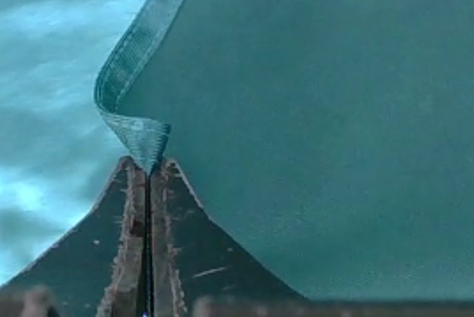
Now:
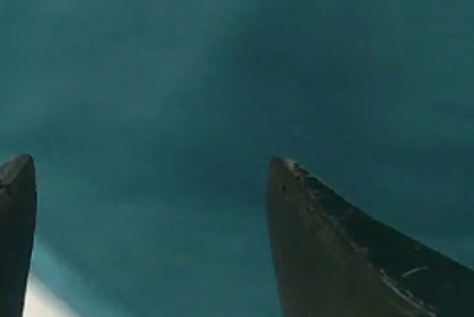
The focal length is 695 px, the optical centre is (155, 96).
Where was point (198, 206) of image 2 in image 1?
hidden
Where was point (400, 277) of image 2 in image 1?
on the gripper
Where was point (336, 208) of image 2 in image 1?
on the gripper
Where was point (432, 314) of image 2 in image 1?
on the gripper
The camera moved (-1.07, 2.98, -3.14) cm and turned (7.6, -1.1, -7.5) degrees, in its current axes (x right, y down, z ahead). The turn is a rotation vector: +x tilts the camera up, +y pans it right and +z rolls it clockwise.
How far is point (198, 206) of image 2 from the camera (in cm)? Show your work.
Match in image 1: hidden, so can't triangulate
Estimated depth: about 22.9 cm
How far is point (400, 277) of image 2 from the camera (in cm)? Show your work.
Match in image 1: it moves with the camera, so can't triangulate
Estimated depth: about 8.5 cm
